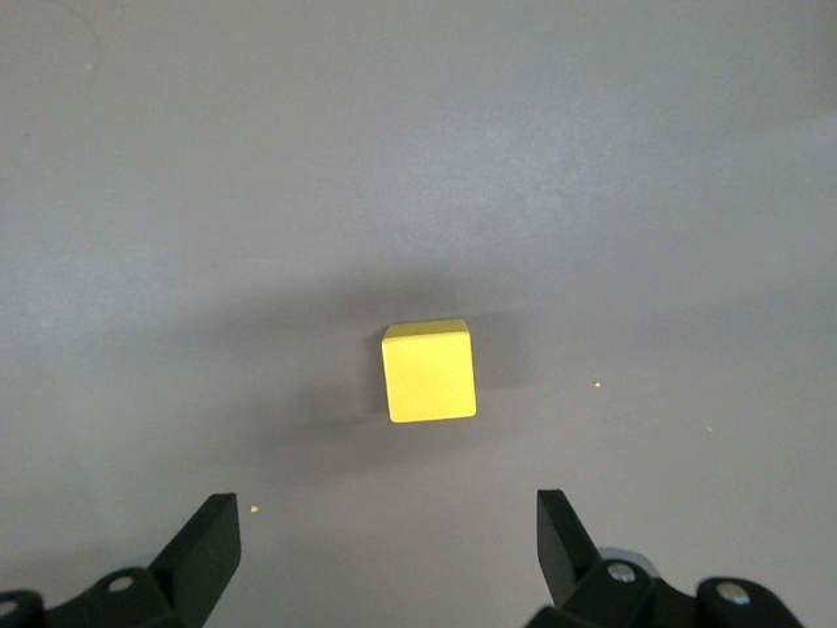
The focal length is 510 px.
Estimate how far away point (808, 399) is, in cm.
32.3
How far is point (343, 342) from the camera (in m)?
0.326
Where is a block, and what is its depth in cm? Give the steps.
Location: (428, 372)
Edge pixels: (384, 374), (473, 367)
Size in the image = √((473 - 384)² + (374 - 367)²) = 89 px
Real size ≈ 4.9 cm
Depth = focal length · real size / size in the image = 510 · 4.9 / 89 = 28.1 cm
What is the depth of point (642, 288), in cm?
31.5
